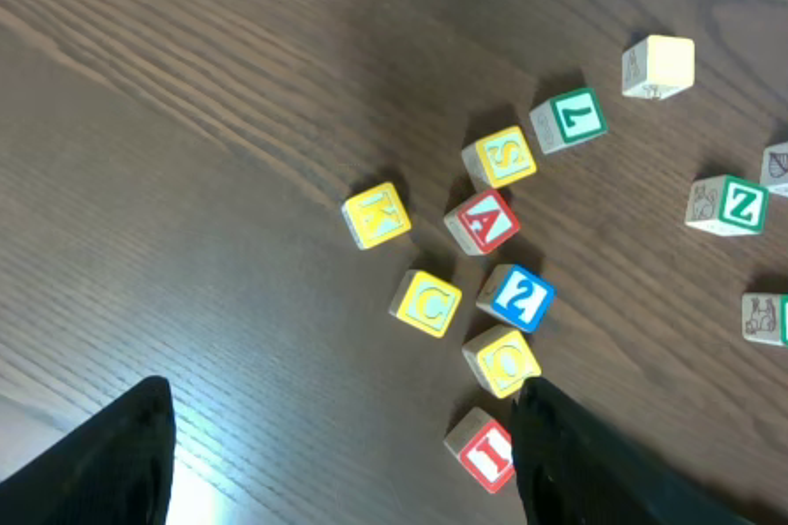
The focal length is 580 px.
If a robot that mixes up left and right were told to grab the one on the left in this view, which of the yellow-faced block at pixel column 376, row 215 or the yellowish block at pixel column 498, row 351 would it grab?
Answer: the yellowish block
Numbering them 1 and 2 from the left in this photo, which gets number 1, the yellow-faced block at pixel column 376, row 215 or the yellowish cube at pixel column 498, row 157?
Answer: the yellow-faced block
